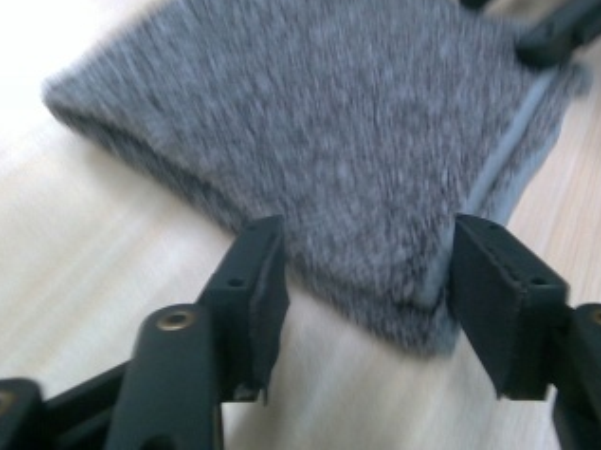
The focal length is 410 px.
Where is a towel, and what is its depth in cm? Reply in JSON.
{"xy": [346, 112], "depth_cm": 11.9}
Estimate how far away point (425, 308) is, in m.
0.092
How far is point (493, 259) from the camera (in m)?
0.076
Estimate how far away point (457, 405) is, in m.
0.108
